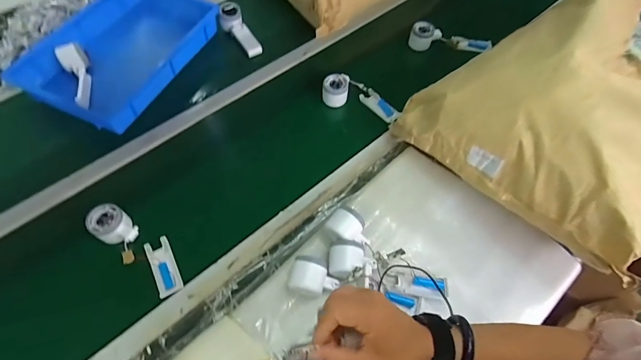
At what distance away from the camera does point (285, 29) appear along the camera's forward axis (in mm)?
1071

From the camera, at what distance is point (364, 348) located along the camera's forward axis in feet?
1.042

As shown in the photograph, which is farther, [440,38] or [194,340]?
[440,38]

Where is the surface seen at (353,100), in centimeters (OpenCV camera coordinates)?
(7.8, -18.8, 81.0)

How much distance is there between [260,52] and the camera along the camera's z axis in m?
0.882

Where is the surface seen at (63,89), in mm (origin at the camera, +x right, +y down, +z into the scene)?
(-575, -202, 766)

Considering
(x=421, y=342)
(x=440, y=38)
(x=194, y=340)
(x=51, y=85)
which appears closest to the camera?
(x=421, y=342)

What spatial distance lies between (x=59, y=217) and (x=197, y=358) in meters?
0.408

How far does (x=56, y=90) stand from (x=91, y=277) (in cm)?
42.4

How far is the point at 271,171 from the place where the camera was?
2.705ft

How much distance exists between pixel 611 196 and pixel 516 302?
237 mm

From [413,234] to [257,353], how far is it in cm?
35.1

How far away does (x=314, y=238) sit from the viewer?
62.6 cm

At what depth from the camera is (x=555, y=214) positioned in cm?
54.4

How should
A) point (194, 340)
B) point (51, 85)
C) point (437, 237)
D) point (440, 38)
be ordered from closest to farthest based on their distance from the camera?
point (194, 340), point (437, 237), point (51, 85), point (440, 38)

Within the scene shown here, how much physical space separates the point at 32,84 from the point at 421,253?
90.4 cm

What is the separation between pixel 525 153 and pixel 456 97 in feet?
0.490

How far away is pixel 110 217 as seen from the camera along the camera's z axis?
1.985 ft

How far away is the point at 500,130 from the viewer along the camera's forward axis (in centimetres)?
58.0

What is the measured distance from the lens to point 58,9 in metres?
0.884

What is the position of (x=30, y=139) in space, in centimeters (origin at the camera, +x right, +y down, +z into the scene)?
(-69.5, -9.8, 82.2)

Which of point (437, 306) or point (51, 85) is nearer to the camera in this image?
point (437, 306)

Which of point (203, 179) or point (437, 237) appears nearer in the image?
point (437, 237)
